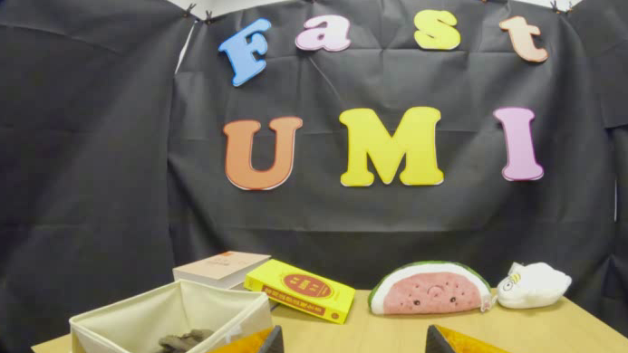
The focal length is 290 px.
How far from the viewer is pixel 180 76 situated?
1.20 metres

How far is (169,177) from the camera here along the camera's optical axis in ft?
3.86

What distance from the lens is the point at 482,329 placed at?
0.47 metres

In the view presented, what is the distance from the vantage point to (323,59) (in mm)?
1080

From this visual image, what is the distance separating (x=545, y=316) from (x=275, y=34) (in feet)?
4.94

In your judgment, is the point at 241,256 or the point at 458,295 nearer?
the point at 458,295

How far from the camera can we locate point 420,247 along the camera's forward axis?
0.90 m

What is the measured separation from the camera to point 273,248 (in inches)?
41.33

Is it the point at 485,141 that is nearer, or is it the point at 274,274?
the point at 274,274

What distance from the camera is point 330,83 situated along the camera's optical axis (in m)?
1.06

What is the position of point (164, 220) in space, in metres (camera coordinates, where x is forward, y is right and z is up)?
(1.134, -0.658, -0.199)

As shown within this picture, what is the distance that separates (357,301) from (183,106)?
3.714 ft

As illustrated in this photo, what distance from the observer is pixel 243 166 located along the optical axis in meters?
1.13

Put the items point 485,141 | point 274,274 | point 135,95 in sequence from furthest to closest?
point 135,95 > point 485,141 > point 274,274

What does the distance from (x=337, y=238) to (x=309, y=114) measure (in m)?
0.53

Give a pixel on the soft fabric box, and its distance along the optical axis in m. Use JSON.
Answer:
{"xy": [137, 326], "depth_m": 0.365}

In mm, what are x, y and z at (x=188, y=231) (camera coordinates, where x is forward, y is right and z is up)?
(1158, -548, -254)

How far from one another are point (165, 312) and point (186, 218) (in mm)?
772
